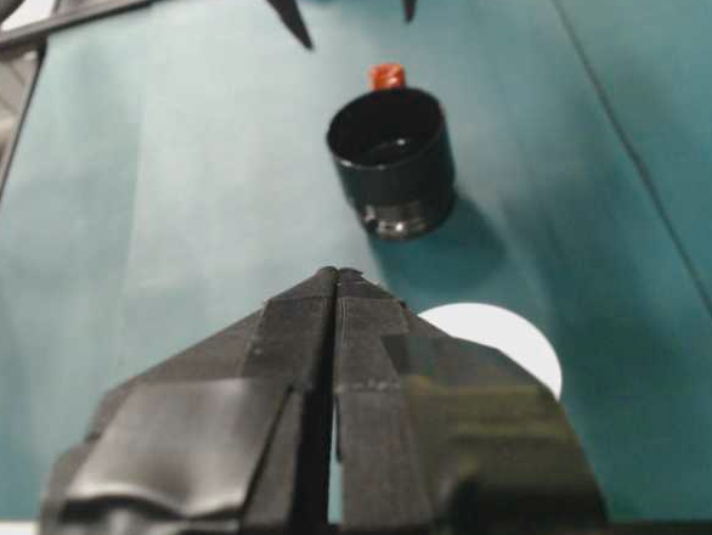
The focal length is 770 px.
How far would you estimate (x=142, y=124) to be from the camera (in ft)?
2.04

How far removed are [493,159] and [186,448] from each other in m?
0.46

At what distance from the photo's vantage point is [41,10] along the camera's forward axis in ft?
2.71

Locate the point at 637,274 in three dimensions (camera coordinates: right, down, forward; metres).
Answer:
(0.154, 0.004, 0.413)

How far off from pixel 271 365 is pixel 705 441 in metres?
0.32

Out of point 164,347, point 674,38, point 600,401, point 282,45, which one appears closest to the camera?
point 600,401

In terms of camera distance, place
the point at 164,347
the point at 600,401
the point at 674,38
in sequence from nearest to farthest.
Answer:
the point at 600,401, the point at 164,347, the point at 674,38

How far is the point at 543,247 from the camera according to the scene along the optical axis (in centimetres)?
44.0

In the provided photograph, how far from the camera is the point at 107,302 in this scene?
1.648ft

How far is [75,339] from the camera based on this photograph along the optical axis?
48.8cm

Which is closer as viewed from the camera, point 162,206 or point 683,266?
point 683,266

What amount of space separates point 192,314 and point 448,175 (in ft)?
0.59

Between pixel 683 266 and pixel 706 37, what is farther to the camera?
pixel 706 37

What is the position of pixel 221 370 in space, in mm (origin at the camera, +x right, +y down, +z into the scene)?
(-13, 10, 75)

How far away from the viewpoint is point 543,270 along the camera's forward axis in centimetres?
43.0

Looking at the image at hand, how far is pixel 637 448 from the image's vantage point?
0.35 m

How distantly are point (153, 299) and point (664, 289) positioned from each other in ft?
1.01

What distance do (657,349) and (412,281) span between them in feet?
0.47

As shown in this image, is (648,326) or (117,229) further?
(117,229)

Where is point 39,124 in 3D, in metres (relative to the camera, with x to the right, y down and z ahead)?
(-0.271, -0.123, 0.659)

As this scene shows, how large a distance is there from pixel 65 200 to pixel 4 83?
209mm

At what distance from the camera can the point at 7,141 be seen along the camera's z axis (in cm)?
65.5

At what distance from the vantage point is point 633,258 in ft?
1.38
